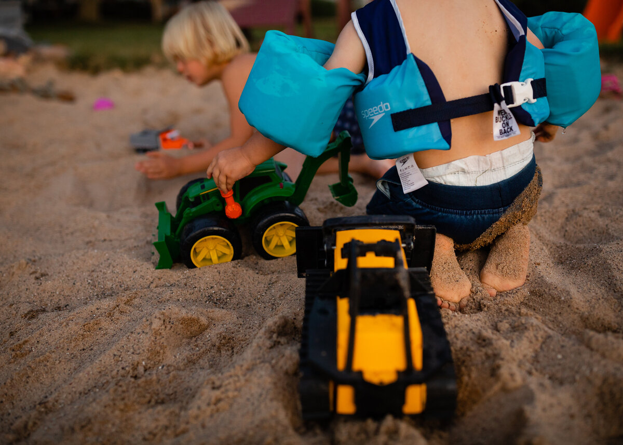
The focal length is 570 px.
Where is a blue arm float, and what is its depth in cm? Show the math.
Position in the image: (296, 92)
Edge pixels: (285, 34), (305, 154)
Apparent span = sqrt((305 - 285)**2 + (154 - 34)**2) = 122 px
Actual span ~ 16.2 cm
Depth = focal length * actual span / apparent span = 570 * 16.2 / 122 = 75.7 cm
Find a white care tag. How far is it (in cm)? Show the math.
Position in the image: (504, 122)
Edge pixels: (500, 102), (506, 138)
Apparent span = sqrt((506 - 500)**2 + (138 - 102)**2) = 36 px
Actual span ~ 5.0 cm
Depth = focal length * actual span / apparent span = 570 * 5.0 / 36 = 79.2 cm
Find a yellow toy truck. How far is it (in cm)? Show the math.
Position in the image: (373, 320)
Edge pixels: (355, 217), (386, 414)
Apparent span = sqrt((386 - 355)**2 + (414 - 217)**2) = 199 px
Actual span ~ 21.9 cm
Depth = focal length * actual span / apparent span = 570 * 21.9 / 199 = 62.7 cm
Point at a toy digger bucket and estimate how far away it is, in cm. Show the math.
Position in the image: (165, 238)
Edge pixels: (162, 201), (167, 268)
Apparent span = sqrt((167 - 162)**2 + (268 - 201)**2) = 67 px
Actual span ~ 11.2 cm
Depth = focal length * actual span / apparent span = 570 * 11.2 / 67 = 95.3 cm
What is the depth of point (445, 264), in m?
0.833
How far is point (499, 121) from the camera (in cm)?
77.0
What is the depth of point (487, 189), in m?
0.812
